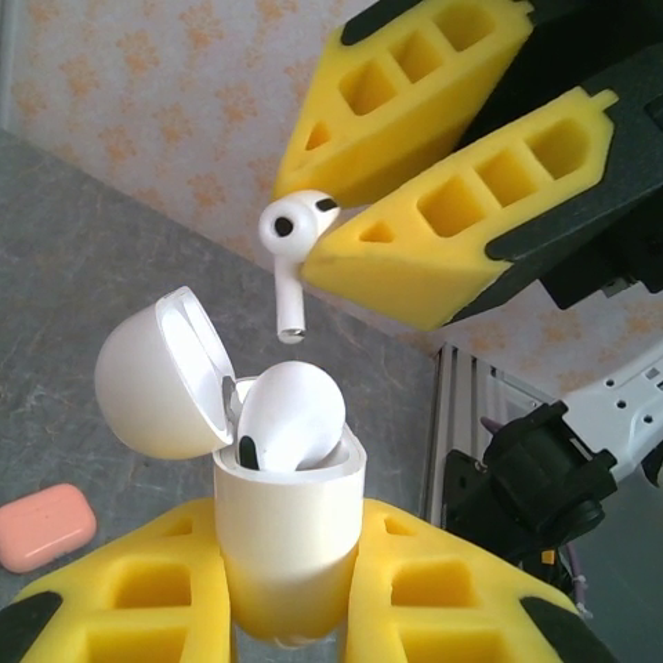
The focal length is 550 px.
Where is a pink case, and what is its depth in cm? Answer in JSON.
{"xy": [42, 525], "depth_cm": 33.1}
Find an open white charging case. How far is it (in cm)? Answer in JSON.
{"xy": [287, 520], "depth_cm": 6.6}
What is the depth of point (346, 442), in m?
0.077
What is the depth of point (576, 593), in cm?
47.9
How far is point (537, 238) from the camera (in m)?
0.101
